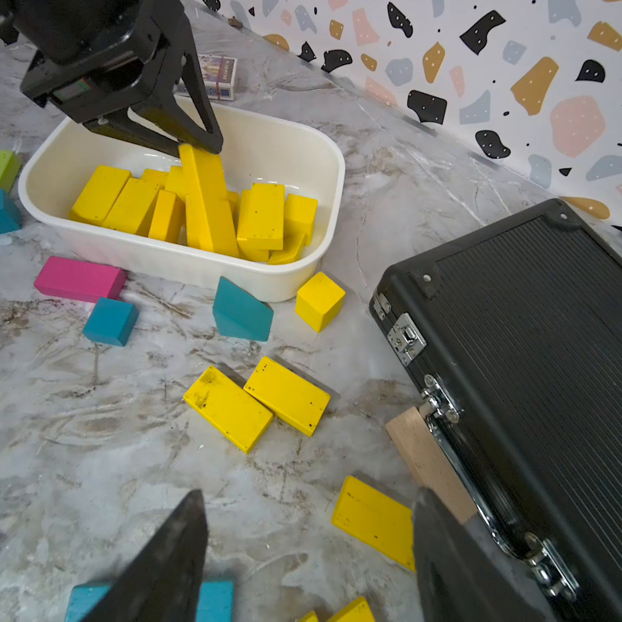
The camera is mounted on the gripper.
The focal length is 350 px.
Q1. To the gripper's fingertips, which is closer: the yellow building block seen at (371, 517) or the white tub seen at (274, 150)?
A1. The yellow building block.

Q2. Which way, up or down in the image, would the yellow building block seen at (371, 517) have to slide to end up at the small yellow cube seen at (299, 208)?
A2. Up.

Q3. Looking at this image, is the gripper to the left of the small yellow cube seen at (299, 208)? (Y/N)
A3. N.

